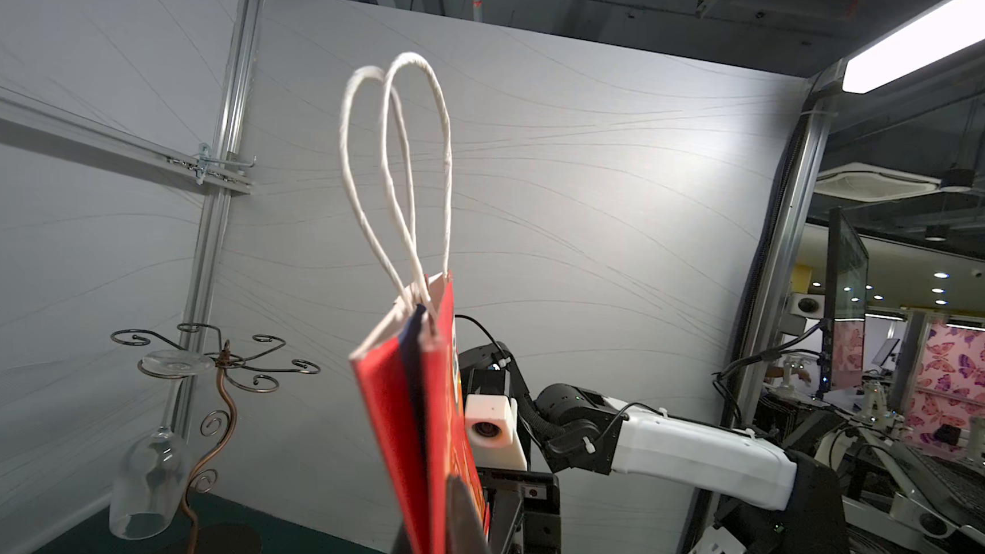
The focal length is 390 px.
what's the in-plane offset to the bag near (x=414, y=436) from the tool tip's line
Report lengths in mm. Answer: 5 to the left / 31 up
